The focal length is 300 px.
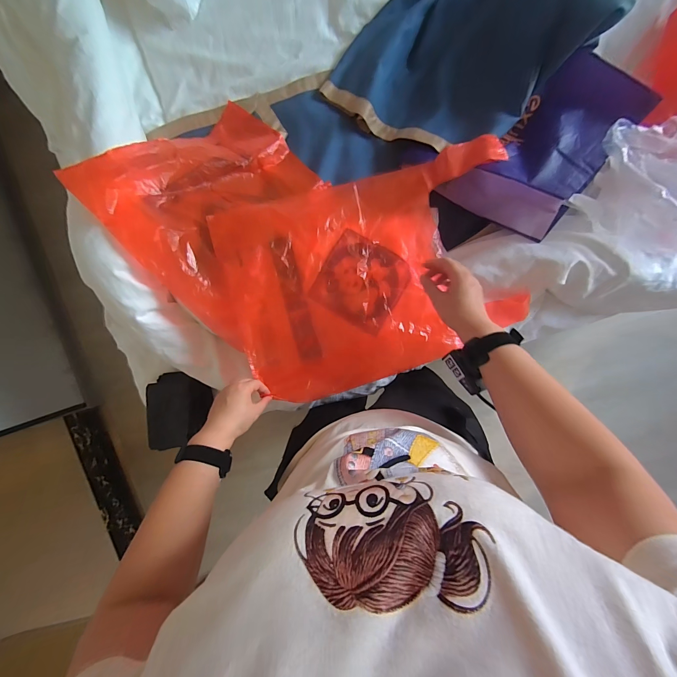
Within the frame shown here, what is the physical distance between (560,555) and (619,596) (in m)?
0.024

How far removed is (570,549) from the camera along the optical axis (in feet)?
0.535

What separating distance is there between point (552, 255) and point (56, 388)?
182.8 cm

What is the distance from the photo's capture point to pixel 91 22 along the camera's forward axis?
23.00 inches

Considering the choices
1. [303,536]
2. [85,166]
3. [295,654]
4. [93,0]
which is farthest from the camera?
[93,0]

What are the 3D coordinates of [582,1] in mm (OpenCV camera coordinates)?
(406, -561, 503)

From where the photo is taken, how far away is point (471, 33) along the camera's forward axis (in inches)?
23.47

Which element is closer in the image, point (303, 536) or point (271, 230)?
point (303, 536)

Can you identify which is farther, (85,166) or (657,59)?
(657,59)

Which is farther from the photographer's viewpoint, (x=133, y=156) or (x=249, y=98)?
(x=249, y=98)

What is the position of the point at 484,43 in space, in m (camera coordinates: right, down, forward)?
(0.285, -0.574, 0.588)

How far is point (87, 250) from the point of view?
1.792 feet

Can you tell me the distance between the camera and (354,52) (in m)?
0.645

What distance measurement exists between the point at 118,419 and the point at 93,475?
11.72 inches

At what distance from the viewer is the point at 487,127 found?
58.7 cm

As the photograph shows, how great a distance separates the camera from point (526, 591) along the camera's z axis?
142mm

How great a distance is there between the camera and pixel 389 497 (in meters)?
0.194

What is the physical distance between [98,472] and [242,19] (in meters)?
1.896

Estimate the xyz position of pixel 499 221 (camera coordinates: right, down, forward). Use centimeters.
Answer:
(32.0, -23.2, 59.7)

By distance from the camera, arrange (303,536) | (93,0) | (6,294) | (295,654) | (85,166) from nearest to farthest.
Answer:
(295,654) → (303,536) → (85,166) → (93,0) → (6,294)

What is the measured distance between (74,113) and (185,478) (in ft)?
2.303

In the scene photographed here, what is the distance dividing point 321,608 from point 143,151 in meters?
0.735

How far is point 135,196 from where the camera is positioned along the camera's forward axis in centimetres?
55.1
